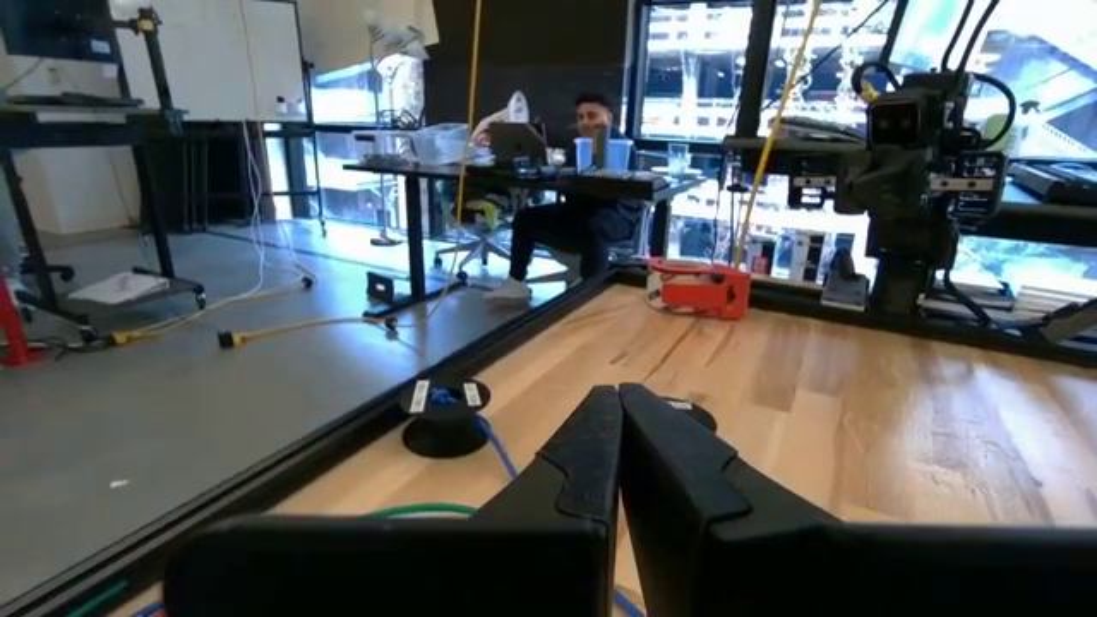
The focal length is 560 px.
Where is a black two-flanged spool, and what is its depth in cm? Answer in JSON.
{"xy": [443, 403], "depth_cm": 41.5}
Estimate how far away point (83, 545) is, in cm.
139.8
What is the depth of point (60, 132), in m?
2.348
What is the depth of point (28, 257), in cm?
283.1
